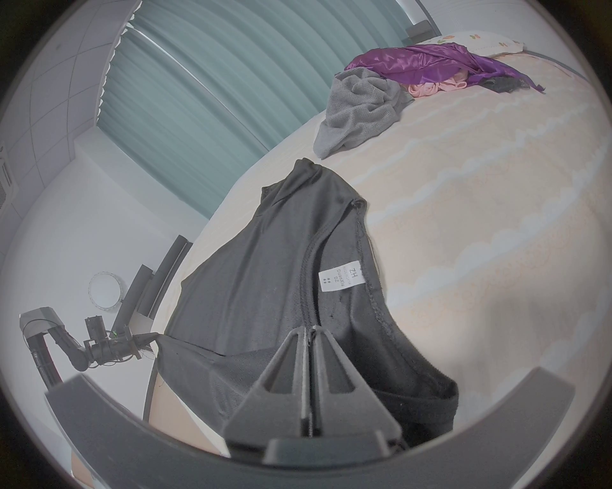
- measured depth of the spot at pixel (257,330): 0.152m.
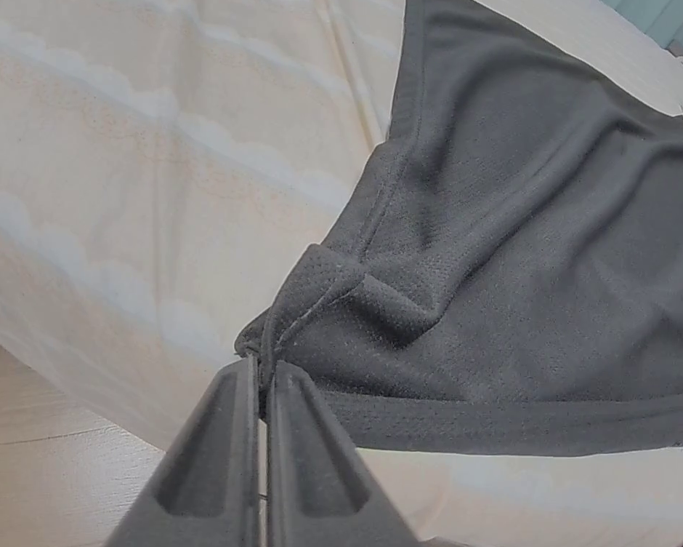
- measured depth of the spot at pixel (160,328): 0.124m.
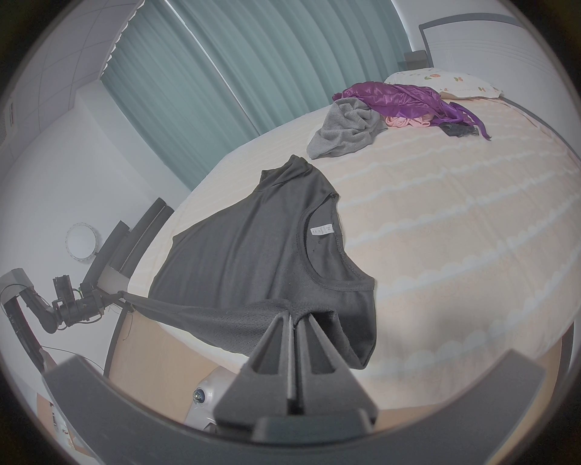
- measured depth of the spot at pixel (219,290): 0.256m.
